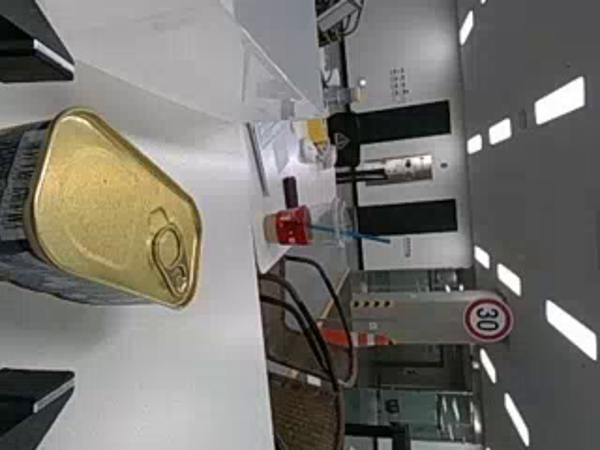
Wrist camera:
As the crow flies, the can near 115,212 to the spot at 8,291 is two inches.
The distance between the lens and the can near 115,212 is six inches.
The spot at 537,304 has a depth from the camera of two hundred three inches.
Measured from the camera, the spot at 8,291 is six inches away.
